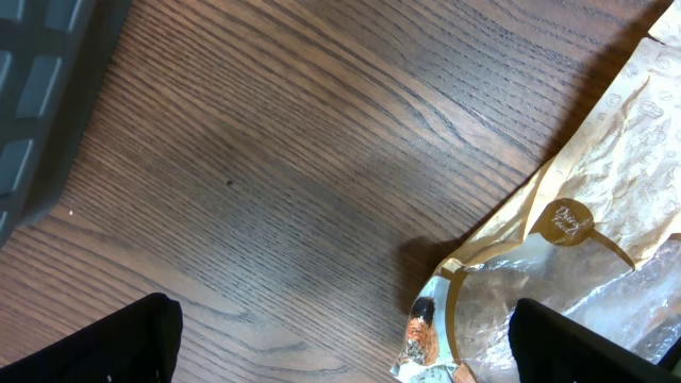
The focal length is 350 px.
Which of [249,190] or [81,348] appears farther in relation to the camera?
[249,190]

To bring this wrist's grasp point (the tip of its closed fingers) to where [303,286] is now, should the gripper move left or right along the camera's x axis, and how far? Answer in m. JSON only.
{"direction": "left", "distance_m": 0.022}

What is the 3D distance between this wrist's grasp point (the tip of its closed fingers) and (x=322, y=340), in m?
0.13

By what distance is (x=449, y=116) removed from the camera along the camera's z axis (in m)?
0.18

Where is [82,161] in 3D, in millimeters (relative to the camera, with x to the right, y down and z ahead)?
(-148, -18, 195)

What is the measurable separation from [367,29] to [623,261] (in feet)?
0.51

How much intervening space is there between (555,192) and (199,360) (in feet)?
0.76

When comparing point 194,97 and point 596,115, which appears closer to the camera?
point 596,115

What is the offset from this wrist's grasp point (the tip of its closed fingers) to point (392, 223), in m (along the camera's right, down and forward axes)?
(0.028, -0.016, 0.097)

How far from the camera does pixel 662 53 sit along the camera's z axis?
14.5 centimetres

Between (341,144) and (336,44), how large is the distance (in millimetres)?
50

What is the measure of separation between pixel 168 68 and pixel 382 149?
12.0cm

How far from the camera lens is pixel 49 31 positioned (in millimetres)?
123

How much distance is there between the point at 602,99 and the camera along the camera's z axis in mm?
158

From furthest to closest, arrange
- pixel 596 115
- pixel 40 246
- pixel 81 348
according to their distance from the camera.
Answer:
1. pixel 40 246
2. pixel 596 115
3. pixel 81 348

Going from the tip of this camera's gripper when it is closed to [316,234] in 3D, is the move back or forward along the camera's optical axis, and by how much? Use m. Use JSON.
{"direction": "forward", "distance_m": 0.101}

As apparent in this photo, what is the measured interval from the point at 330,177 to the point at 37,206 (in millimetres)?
159

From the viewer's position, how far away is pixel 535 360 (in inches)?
3.31

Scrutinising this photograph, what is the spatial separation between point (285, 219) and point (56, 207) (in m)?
0.14

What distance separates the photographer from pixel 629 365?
6.0 centimetres

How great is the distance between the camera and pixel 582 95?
171mm

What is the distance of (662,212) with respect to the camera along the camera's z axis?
0.471 feet

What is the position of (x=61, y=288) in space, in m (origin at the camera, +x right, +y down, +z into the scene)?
(-0.177, 0.061, 0.215)

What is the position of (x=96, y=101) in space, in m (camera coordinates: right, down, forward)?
(-0.134, -0.049, 0.186)

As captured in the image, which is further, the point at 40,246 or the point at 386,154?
the point at 40,246

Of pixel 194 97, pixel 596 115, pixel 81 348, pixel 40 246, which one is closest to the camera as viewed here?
pixel 81 348

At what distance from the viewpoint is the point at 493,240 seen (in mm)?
183
